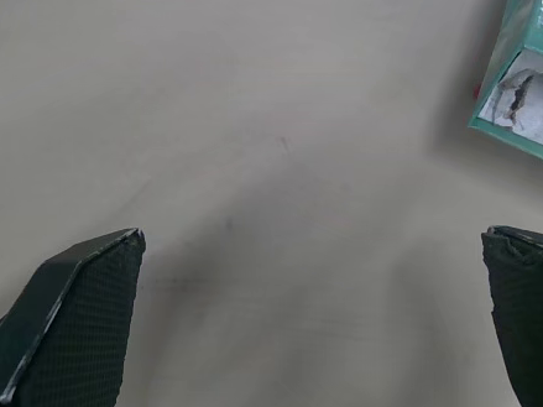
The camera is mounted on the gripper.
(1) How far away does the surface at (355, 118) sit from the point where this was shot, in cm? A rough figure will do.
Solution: 15 cm
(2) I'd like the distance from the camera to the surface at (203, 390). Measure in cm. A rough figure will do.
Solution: 10 cm
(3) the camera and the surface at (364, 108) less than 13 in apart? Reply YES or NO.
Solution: YES
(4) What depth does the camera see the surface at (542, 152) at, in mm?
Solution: 138 mm
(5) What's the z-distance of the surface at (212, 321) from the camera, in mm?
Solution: 110 mm
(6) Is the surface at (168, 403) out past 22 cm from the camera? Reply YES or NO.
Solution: NO
